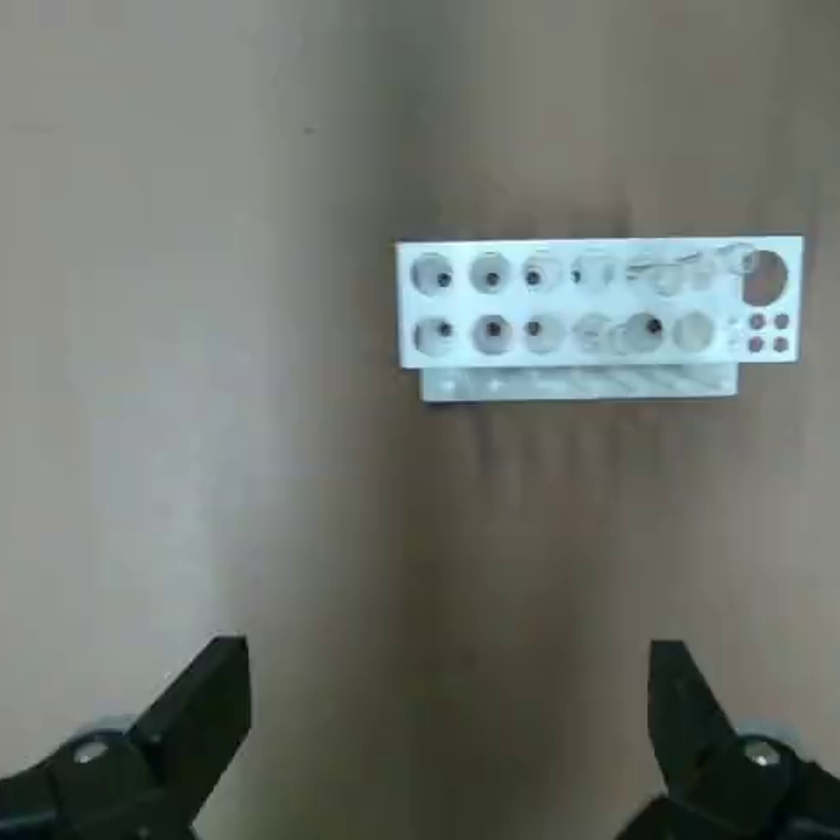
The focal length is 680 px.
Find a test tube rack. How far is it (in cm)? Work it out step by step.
Location: (601, 303)
Edge pixels: (398, 323), (801, 315)
Size in the image = sqrt((801 - 398)**2 + (323 - 315)**2) = 403 px
Real size ~ 22.4 cm
Distance from the camera = focal length * real size / size in the image = 680 * 22.4 / 403 = 37.8 cm
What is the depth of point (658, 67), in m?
0.443
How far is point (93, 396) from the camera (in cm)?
48.1
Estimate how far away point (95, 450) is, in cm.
48.8
